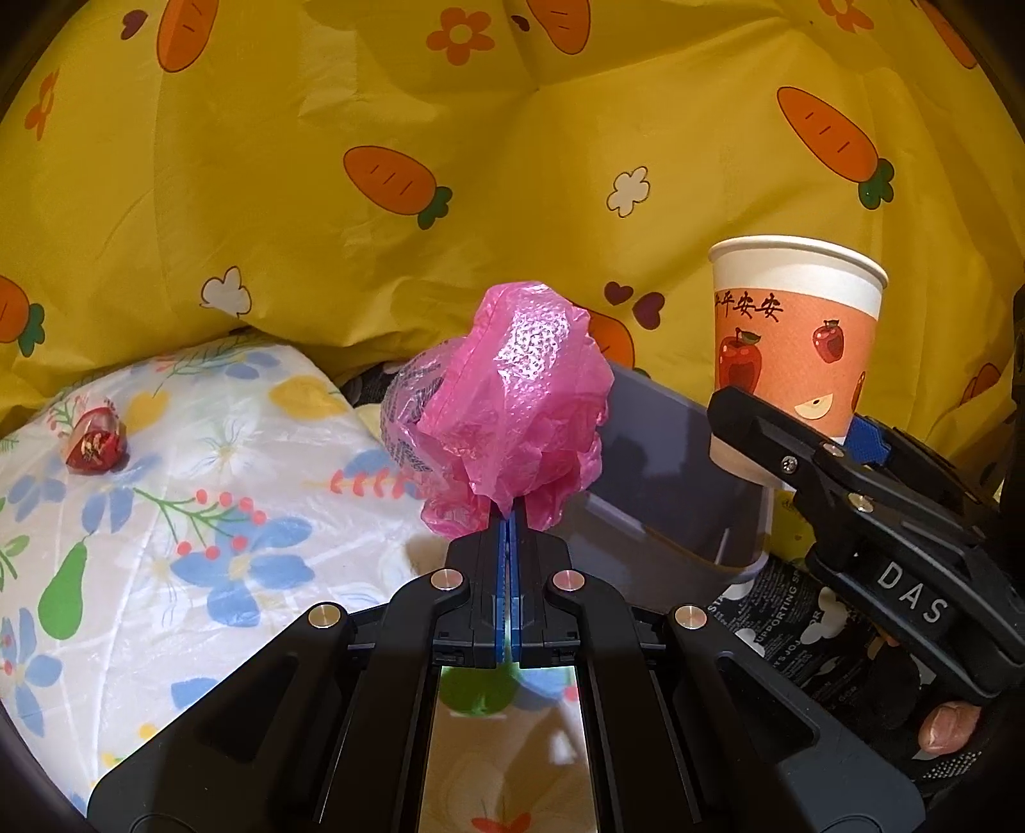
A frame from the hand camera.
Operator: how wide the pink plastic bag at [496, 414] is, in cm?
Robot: 6.6
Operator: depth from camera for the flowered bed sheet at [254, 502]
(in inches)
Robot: 9.2
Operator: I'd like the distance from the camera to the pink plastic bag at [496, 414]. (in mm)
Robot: 94
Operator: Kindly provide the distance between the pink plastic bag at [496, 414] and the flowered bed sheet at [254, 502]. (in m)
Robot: 0.236
